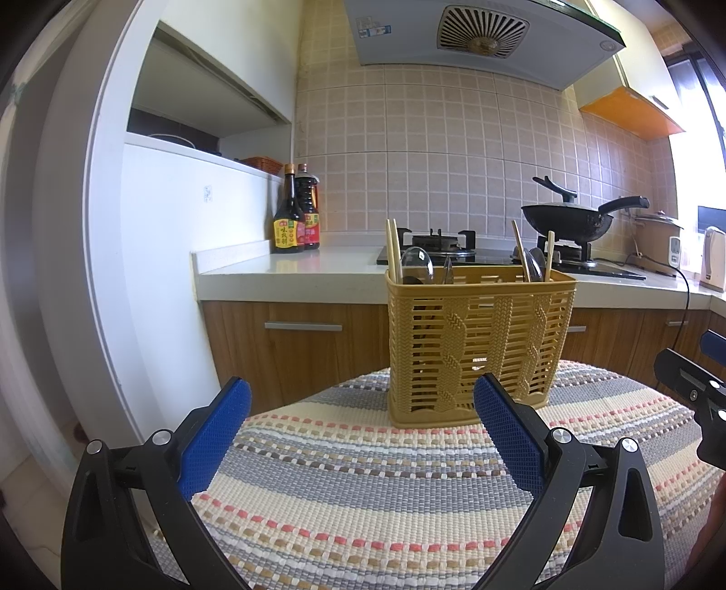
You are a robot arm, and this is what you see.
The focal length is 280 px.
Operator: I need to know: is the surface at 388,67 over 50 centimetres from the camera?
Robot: yes
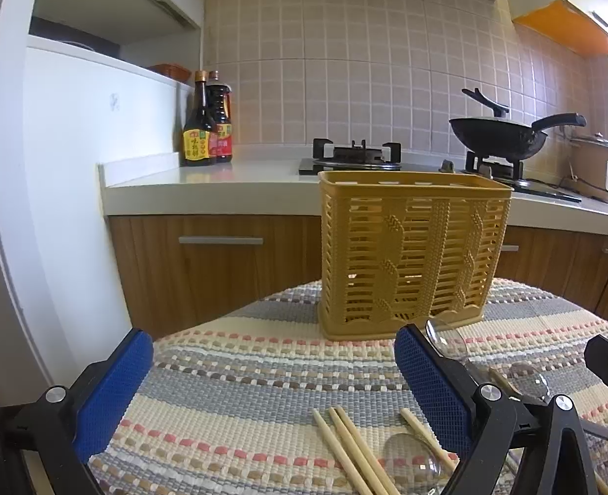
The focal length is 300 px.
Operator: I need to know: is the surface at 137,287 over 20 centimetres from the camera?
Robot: yes
